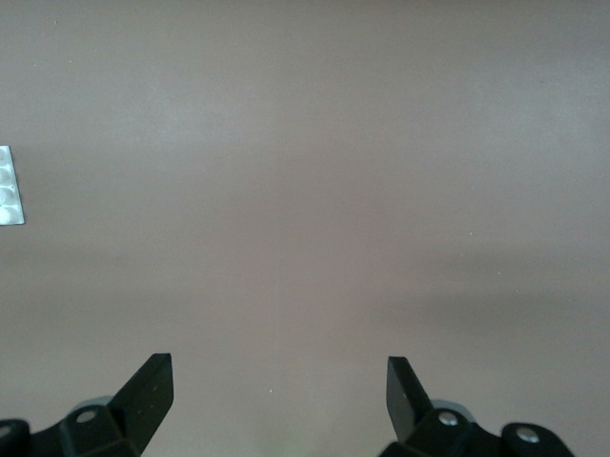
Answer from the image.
The camera is separated from pixel (323, 339) by 62 cm.
The distance between the lens and pixel (18, 38) is 56 cm.
The straight-line distance between pixel (323, 339) and pixel (83, 122) is 52 cm.
The camera sees pixel (169, 44) at a depth of 55 cm.
Pixel (83, 122) appears at a camera distance of 58 cm.
Pixel (436, 322) has a depth from the camera of 60 cm.
The 3D distance between pixel (113, 191) and pixel (436, 322) comes to 57 cm.
